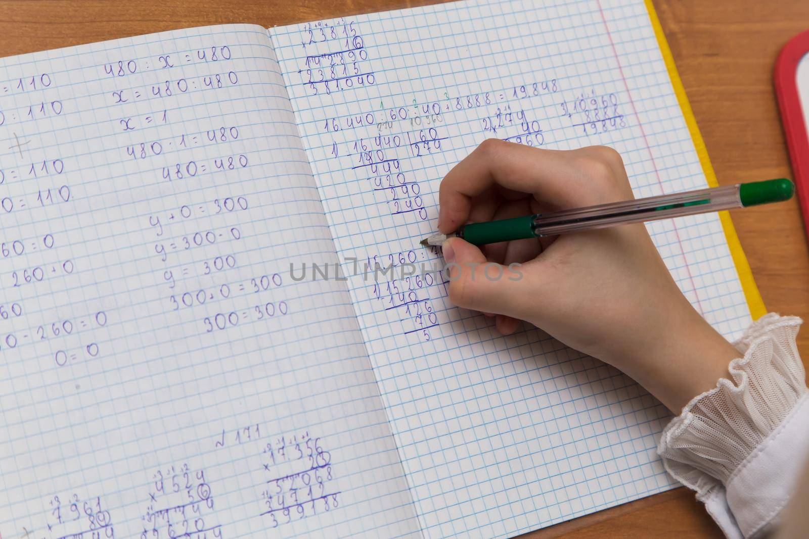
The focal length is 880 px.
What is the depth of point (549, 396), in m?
0.41
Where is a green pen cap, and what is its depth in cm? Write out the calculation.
Location: (766, 191)
Endpoints: (738, 195), (795, 187)
Span in pixels = √((795 - 738)² + (195 - 187)²) = 58 px
Physical span ≈ 2.1 cm
Distance from the camera = focal length · physical span / span in pixels = 880 · 2.1 / 58 = 31.9 cm
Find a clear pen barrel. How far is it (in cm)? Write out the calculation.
Location: (637, 210)
Endpoints: (534, 226), (738, 195)
Span in pixels = √((738 - 534)² + (226 - 195)²) = 206 px
Physical span ≈ 8.2 cm
Distance from the camera = focal length · physical span / span in pixels = 880 · 8.2 / 206 = 35.0 cm
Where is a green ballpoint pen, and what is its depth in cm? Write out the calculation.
Location: (625, 213)
Endpoints: (420, 242), (793, 187)
Span in pixels = √((793 - 420)² + (242 - 187)²) = 377 px
Physical span ≈ 15.0 cm
Distance from the camera = focal length · physical span / span in pixels = 880 · 15.0 / 377 = 35.0 cm
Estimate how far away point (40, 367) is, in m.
0.36
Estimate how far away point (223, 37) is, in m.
0.40
